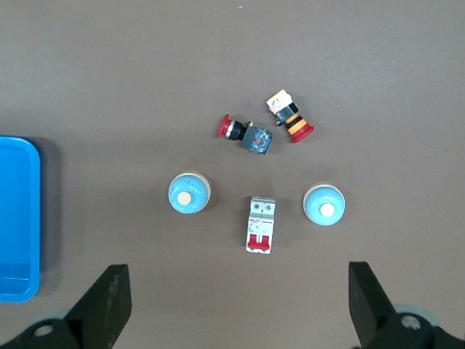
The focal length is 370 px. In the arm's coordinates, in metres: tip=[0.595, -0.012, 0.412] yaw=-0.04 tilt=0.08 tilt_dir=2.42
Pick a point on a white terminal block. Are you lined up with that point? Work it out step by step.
White terminal block: pixel (259, 229)
Spot straight below the gripper: (269, 154)
Gap right in the picture ~ -0.014 m
Gap up in the picture ~ -0.100 m
Picture right, in the arm's axes = (cos(yaw), sin(yaw)) = (cos(-0.04), sin(-0.04)) = (0.999, -0.040)
Picture up, in the arm's axes = (-sin(yaw), cos(yaw)) = (0.040, 0.999)
Move = gap right * picture right + gap up * picture up = -0.014 * (0.999, -0.040) + (-0.100) * (0.040, 0.999) = (-0.018, -0.099) m
Target = tip + move = (0.595, -0.012) + (-0.018, -0.099) = (0.577, -0.111) m
Distance to move = sqrt((-0.018)**2 + (-0.099)**2) = 0.101 m
Lined up (within 0.02 m)? 0.101 >= 0.02, so no
